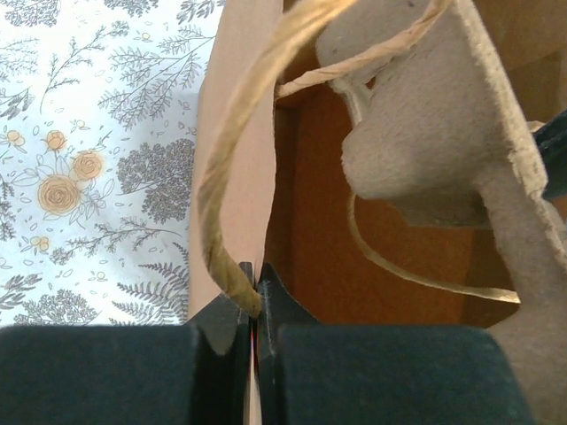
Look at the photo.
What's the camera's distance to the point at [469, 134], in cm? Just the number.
8.1
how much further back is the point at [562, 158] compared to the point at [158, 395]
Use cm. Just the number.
6.9
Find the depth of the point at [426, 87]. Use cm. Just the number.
8.9
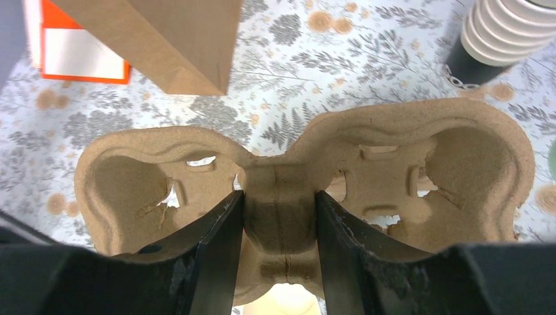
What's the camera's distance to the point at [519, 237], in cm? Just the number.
36.8
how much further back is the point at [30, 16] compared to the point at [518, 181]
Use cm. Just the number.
45.1
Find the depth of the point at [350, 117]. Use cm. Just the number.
11.8
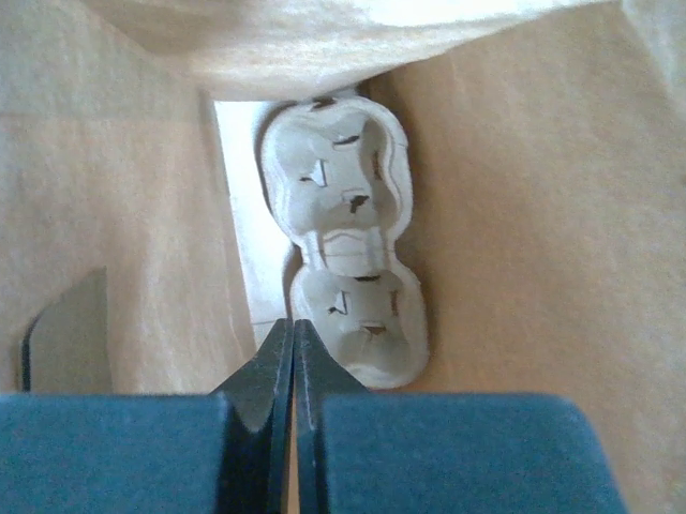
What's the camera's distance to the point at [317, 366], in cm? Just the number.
9.8
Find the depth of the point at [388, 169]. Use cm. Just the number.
30.4
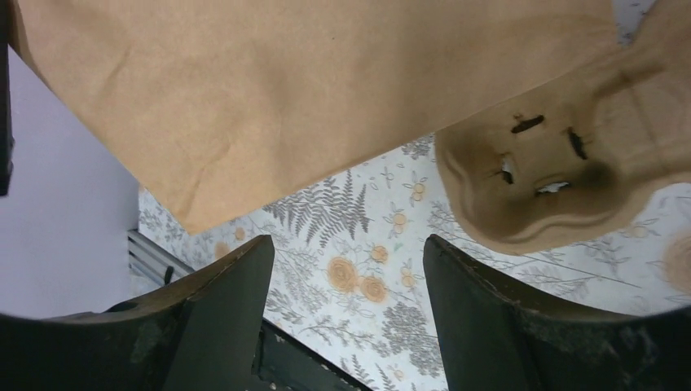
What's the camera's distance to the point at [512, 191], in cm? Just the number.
24.2
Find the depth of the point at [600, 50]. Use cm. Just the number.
17.4
